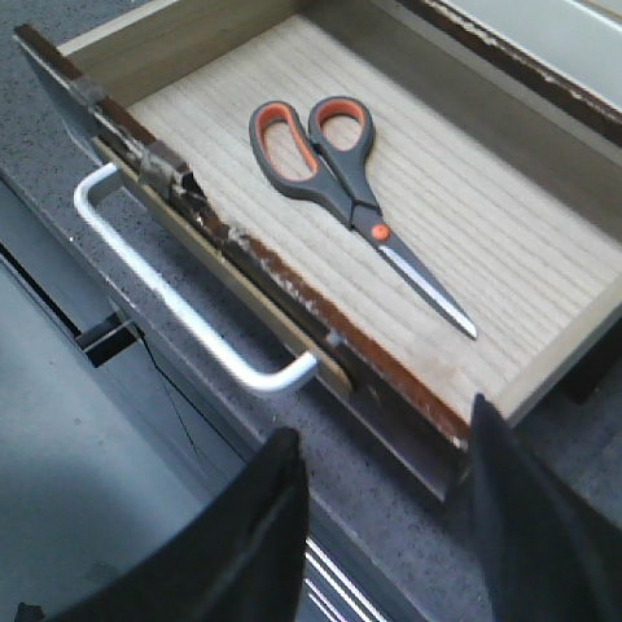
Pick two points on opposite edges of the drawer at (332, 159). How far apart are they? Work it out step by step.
Actual span ≈ 17.7 cm
Endpoints: (217, 276), (463, 28)
Apparent span = √((463 - 217)² + (276 - 28)²) = 349 px
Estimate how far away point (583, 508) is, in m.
0.08
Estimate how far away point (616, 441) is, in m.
0.42
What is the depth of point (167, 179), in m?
0.30
